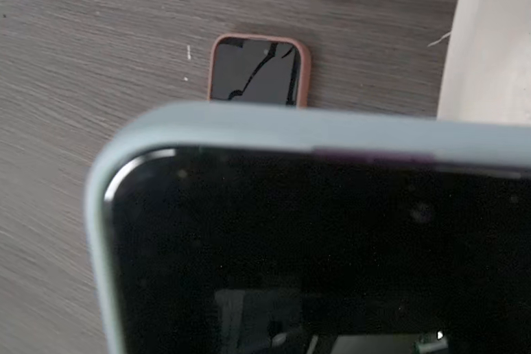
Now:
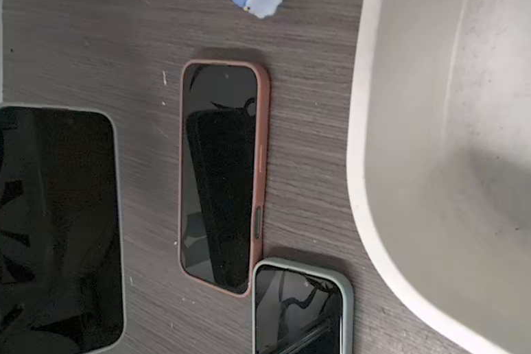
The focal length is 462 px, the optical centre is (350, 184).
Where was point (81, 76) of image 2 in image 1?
[83, 48]
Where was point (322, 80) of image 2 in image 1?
[365, 62]
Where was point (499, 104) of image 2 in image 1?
out of view
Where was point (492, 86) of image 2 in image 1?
out of view
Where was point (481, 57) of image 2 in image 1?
out of view
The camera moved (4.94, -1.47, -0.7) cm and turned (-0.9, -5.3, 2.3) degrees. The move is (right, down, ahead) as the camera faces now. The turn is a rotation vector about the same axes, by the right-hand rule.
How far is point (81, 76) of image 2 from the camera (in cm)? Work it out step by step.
Same point in image 1: (83, 48)
Lens distortion: small, but non-square pixels can throw off triangulation
Depth ≈ 42.1 cm
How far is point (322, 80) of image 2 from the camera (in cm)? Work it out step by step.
Same point in image 1: (365, 62)
Lens distortion: small, but non-square pixels can throw off triangulation
Depth ≈ 28.4 cm
